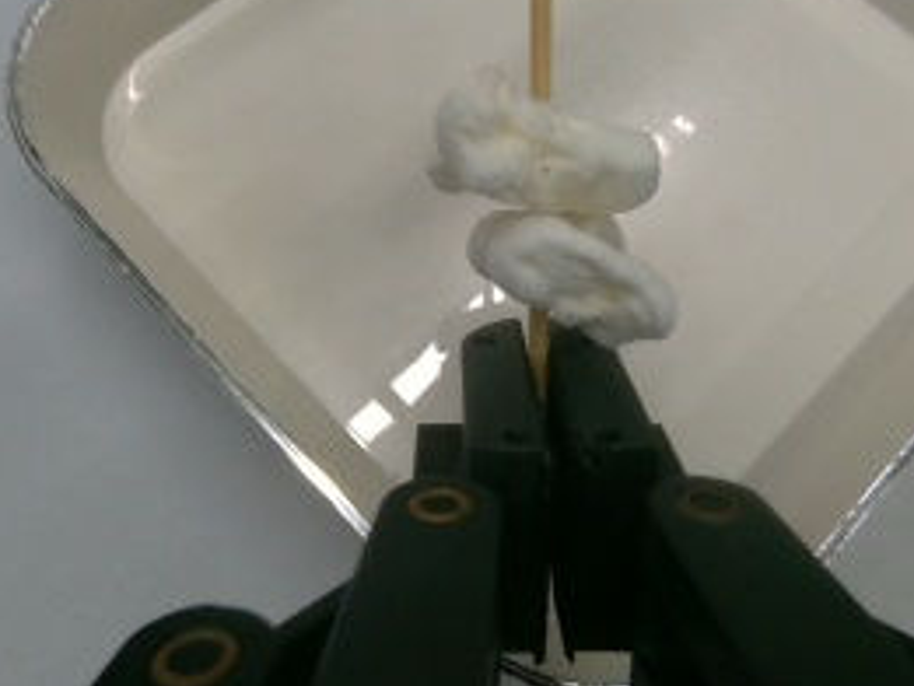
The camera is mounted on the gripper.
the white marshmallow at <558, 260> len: 26 mm
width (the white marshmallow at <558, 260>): 14 mm
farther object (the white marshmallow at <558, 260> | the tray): The tray
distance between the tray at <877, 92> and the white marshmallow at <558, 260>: 97 mm
